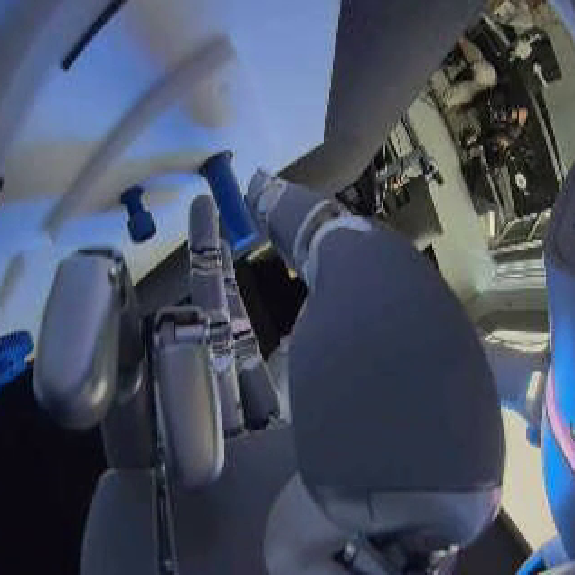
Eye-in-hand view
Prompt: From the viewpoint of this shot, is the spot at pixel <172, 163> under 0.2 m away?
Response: Yes.

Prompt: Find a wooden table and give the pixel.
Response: There isn't a wooden table in this view.

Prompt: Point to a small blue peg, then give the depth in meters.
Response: <226, 197>, 0.12 m

